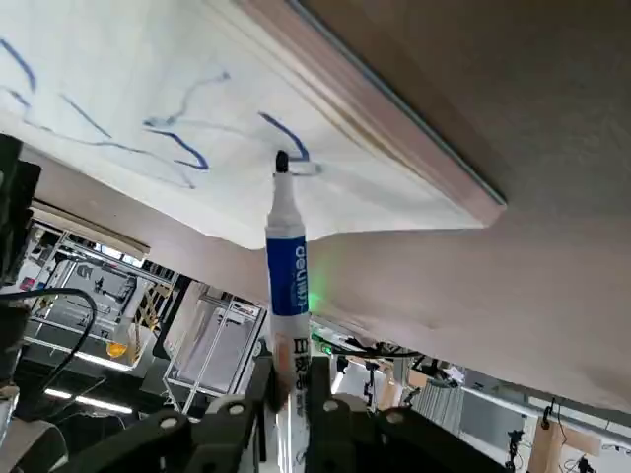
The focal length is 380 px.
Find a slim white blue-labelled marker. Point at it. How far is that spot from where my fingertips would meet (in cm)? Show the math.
Where the fingertips would meet: at (295, 371), depth ~ 15.6 cm
Slim white blue-labelled marker: at (286, 229), depth ~ 12.1 cm
Ahead = object depth - fingertip depth = 12.1 - 15.6 = -3.5 cm
Right of the fingertips ~ -0.1 cm
Down from the fingertips ~ -5.7 cm
Straight-line distance = sqrt(ahead**2 + right**2 + down**2) = sqrt((-3.5)**2 + (-0.1)**2 + (-5.7)**2) = 6.7 cm
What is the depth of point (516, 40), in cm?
7.2
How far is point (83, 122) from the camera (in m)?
0.166
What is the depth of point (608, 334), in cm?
22.1
